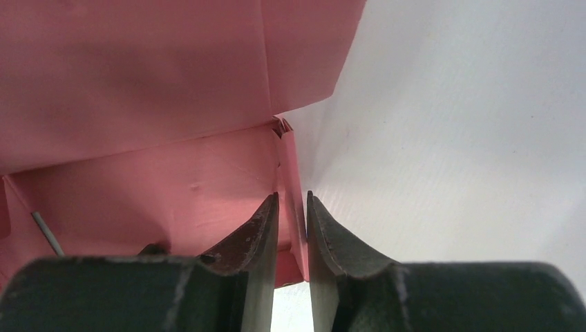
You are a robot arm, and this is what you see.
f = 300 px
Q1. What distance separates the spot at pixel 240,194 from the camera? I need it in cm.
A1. 15.0 centimetres

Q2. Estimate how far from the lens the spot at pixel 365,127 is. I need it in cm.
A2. 15.2 centimetres

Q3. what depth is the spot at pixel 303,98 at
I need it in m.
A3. 0.136 metres

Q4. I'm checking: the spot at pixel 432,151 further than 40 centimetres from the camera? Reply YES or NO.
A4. NO

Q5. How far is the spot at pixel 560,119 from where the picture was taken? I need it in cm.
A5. 16.9 centimetres

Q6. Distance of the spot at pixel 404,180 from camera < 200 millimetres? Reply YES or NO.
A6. YES

